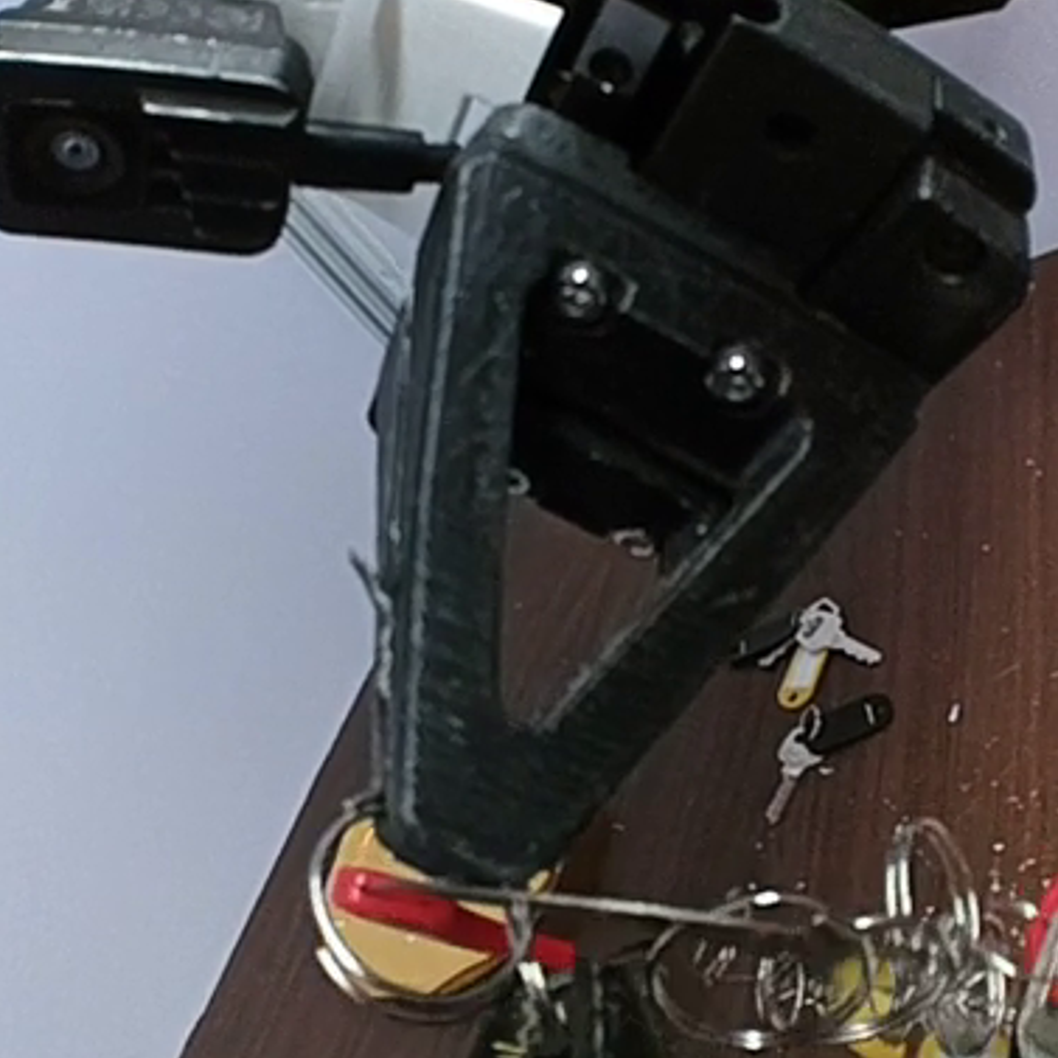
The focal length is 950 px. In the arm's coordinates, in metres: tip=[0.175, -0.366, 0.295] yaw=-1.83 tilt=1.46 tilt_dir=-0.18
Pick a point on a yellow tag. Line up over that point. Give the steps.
Yellow tag: at (801, 674)
Where the gripper would land: (566, 1001)
Offset right in the picture ≈ -0.045 m, ignoring height (the point only appears right of the landing spot because of the viewpoint)
Offset up in the picture ≈ 0.314 m
Picture right, in the arm's axes = (cos(yaw), sin(yaw)) = (cos(-1.83), sin(-1.83)) = (-0.256, -0.967)
Picture up, in the arm's axes = (-sin(yaw), cos(yaw)) = (0.967, -0.256)
Move = offset right × picture right + offset up × picture up = -0.045 × (-0.256, -0.967) + 0.314 × (0.967, -0.256) = (0.315, -0.037) m
New position = tip + move = (0.175, -0.366) + (0.315, -0.037) = (0.490, -0.403) m
Length of the move = √(0.315² + (-0.037)²) = 0.317 m
Already lined up (within 0.02 m)? 0.317 ≥ 0.02, so no
